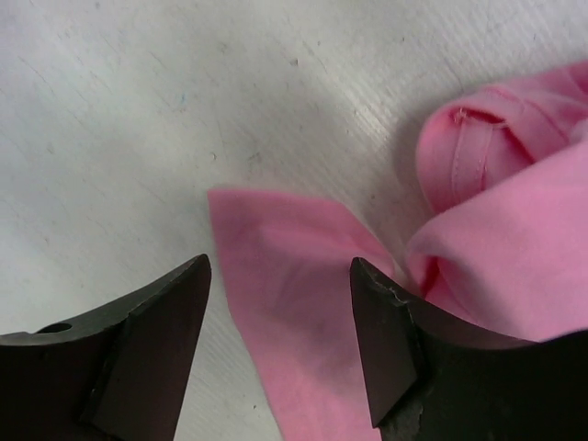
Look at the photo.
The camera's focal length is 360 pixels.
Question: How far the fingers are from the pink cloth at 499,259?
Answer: Something like 0.080 metres.

